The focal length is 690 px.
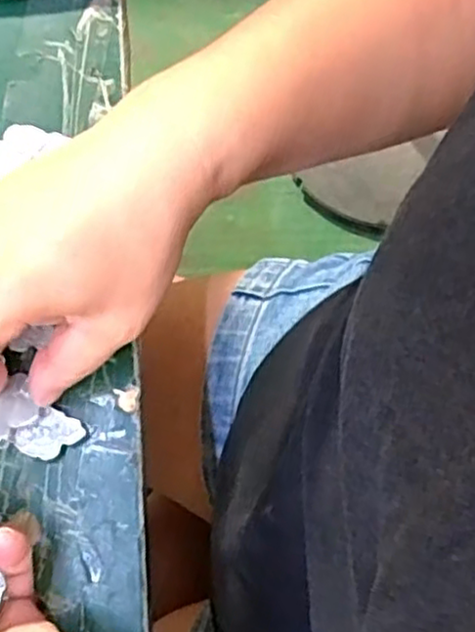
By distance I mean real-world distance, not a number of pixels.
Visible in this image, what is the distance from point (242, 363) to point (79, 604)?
0.656 ft

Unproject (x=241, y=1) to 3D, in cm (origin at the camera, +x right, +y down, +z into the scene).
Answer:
(0.3, -53.7, 120.9)

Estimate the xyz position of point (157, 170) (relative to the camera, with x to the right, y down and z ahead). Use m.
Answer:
(-0.026, -0.047, 0.224)

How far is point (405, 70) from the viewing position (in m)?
0.272

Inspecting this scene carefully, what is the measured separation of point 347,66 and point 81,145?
10.1cm

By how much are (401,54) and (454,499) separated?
17.3 cm

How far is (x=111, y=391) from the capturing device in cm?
28.5

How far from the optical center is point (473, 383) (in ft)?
0.586

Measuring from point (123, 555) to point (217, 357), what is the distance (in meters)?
0.186

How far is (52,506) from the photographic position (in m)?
0.271

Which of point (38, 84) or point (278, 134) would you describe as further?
point (38, 84)

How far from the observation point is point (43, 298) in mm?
214

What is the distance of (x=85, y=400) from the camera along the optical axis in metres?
0.282

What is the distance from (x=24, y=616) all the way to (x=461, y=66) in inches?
10.40

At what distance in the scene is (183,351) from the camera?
0.505 metres

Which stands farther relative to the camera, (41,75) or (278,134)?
(41,75)

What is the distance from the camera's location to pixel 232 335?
44.1 cm

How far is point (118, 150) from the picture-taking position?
226 mm

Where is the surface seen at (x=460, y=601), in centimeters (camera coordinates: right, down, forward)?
(5.3, 6.9, 16.9)

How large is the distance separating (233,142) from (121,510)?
0.485 ft
